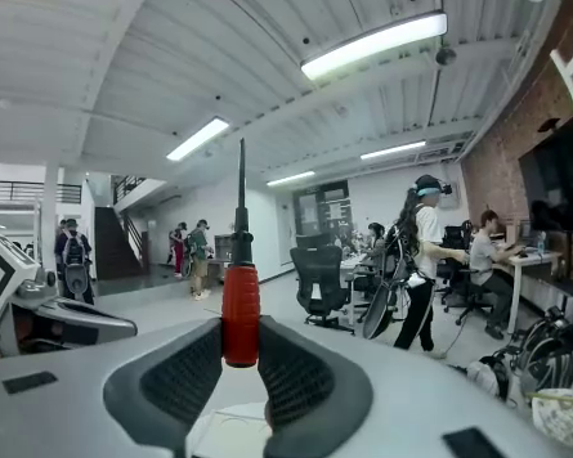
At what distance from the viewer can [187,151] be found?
226.3cm

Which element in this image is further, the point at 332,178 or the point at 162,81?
the point at 332,178

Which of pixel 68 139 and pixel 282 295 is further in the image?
pixel 282 295

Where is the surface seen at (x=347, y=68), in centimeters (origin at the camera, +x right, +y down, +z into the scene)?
(74.4, -173.3, 180.7)

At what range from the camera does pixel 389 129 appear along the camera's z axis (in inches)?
129.02

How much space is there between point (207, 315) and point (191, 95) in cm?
305.2

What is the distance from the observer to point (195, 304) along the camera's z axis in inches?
123.83

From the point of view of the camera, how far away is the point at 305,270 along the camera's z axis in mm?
1955

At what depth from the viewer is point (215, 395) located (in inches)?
45.11

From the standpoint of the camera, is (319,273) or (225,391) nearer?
(225,391)

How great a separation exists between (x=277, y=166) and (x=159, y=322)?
4071 millimetres

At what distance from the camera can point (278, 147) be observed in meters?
3.574

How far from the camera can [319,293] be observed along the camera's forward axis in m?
1.900

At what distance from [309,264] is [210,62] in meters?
2.201

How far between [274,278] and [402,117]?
443.1 centimetres

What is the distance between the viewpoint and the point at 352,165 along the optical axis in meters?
4.468

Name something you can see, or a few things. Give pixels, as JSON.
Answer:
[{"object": "screwdriver", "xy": [238, 315]}]

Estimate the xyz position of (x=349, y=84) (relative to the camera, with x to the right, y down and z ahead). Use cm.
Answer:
(77.5, -160.0, 191.3)
